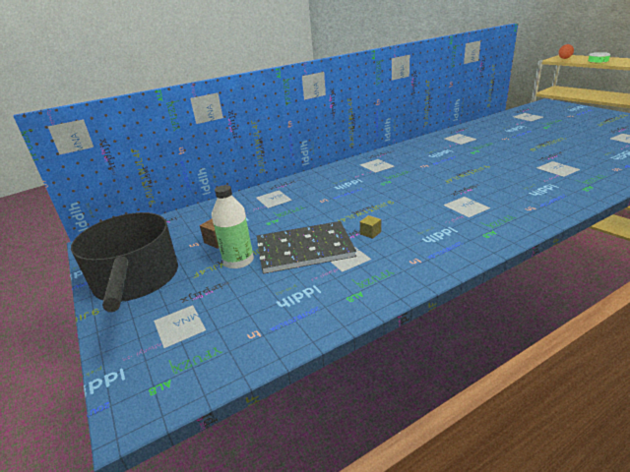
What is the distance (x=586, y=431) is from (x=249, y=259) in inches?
24.79

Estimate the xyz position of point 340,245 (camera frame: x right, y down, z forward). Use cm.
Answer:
(5.0, 1.9, 83.1)

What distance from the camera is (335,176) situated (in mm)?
1161

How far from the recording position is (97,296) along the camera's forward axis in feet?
2.510

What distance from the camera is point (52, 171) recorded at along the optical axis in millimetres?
1046

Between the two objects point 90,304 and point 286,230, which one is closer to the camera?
point 90,304

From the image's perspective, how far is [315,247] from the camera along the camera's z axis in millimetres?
832

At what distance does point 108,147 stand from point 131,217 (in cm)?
34.6

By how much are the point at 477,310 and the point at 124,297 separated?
4.803ft

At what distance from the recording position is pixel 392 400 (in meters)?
1.426

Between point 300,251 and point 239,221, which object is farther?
point 300,251

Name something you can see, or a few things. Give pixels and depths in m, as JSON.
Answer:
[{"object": "book", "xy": [304, 247], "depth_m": 0.836}, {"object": "block", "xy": [370, 226], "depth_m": 0.854}, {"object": "pot", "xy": [140, 264], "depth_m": 0.734}, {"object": "bottle", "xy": [231, 229], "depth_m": 0.772}]

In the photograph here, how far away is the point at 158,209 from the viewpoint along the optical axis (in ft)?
4.018

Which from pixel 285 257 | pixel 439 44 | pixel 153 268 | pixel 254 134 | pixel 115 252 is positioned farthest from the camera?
pixel 439 44

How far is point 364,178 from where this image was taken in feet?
3.715

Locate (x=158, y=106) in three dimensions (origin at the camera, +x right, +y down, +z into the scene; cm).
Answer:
(-41.5, -34.4, 110.9)

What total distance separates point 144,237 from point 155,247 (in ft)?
0.483

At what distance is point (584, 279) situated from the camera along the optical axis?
6.158ft
